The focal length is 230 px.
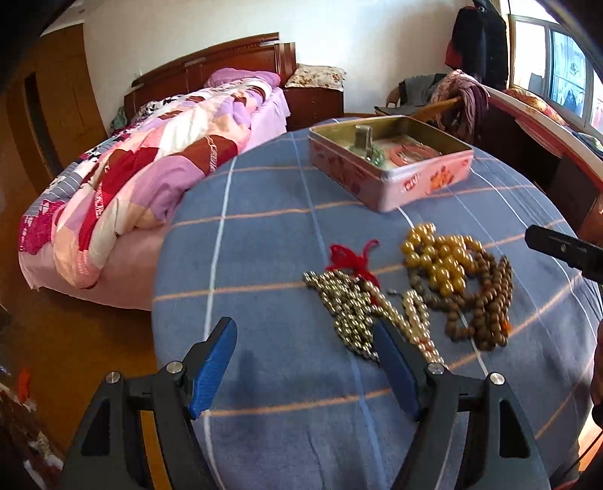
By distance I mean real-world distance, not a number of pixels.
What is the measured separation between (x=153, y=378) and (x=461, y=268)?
192 millimetres

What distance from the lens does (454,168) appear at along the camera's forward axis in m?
0.230

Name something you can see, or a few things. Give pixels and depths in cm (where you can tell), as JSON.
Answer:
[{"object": "open pink tin", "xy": [392, 160], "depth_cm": 29.0}, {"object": "red tassel", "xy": [352, 258], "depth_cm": 18.0}, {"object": "patchwork quilt", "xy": [143, 176], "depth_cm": 43.7}, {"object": "pale string", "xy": [416, 313]}]

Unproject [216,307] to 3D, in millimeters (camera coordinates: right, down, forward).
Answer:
(-62, 34, 153)

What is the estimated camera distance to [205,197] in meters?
0.244

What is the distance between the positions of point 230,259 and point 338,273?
0.286 ft

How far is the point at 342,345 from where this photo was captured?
0.135 m

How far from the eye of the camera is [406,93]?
1132mm

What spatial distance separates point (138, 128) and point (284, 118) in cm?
114.3

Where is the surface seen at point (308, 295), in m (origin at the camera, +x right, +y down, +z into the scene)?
(0.003, 0.025, 0.161)

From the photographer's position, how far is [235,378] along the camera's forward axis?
12.0 centimetres

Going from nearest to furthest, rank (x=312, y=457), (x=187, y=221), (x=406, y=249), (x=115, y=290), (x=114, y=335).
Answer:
(x=312, y=457), (x=406, y=249), (x=187, y=221), (x=115, y=290), (x=114, y=335)

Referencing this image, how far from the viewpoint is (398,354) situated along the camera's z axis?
8.2 centimetres

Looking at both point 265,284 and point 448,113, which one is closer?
point 265,284

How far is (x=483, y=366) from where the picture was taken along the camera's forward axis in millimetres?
109

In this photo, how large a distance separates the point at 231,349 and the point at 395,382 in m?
0.077

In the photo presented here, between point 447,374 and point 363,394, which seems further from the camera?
point 363,394

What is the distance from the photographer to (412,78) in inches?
41.90
